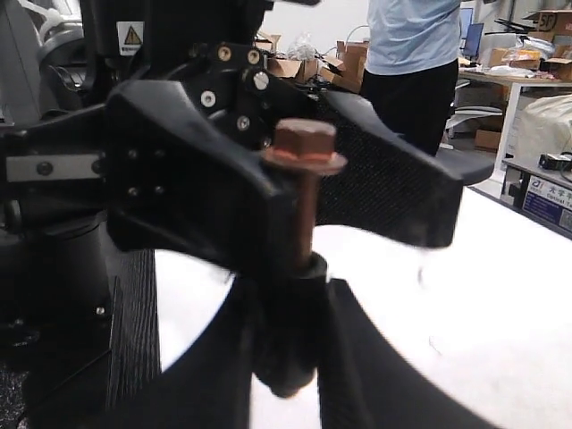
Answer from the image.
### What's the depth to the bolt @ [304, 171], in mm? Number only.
93

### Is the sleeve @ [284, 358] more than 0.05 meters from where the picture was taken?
yes

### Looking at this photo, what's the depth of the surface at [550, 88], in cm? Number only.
331.0

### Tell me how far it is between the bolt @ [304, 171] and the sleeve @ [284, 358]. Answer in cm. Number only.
4.9

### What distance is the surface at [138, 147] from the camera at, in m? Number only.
0.125

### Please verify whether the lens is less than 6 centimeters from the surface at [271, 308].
no

